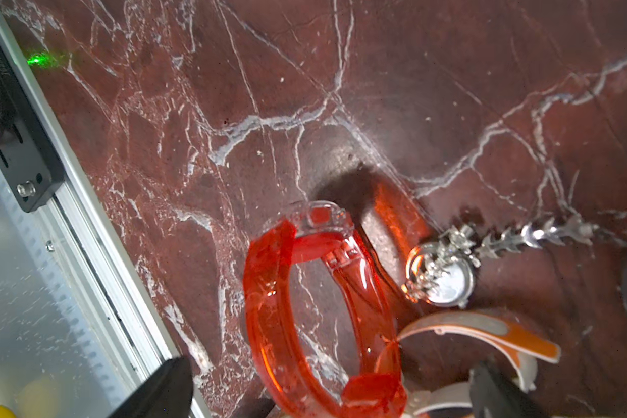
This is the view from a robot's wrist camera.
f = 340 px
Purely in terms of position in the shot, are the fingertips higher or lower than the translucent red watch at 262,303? lower
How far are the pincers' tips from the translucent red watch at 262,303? 30 mm
